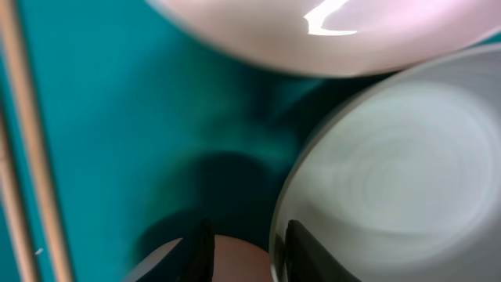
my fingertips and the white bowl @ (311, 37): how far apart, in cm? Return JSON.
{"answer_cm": 8.2}

